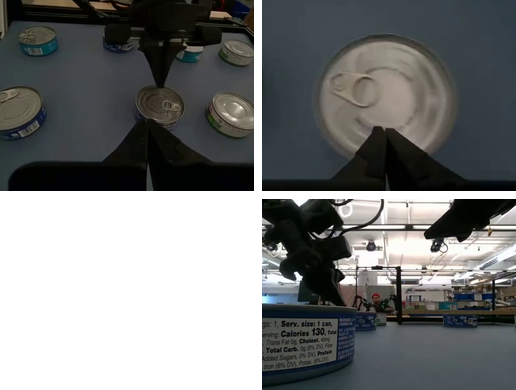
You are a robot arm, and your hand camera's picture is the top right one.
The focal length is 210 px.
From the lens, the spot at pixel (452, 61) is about 0.174 m away.
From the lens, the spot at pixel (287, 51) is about 0.167 m away.
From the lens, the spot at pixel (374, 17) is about 0.181 m away.
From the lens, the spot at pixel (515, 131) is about 0.160 m away.
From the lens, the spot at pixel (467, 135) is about 0.156 m away.
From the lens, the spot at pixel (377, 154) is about 0.074 m away.
